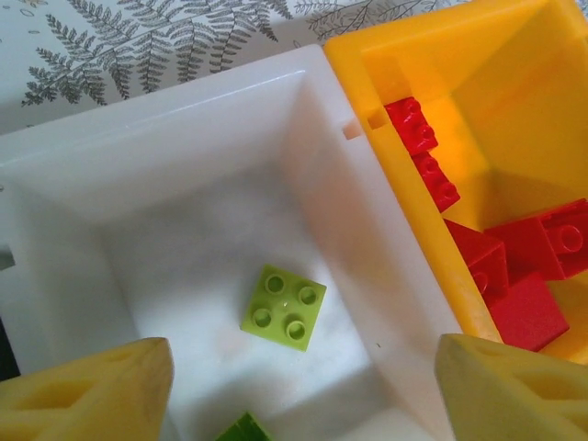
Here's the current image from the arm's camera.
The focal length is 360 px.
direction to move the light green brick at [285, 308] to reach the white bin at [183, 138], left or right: left
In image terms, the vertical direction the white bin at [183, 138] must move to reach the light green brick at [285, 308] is down.
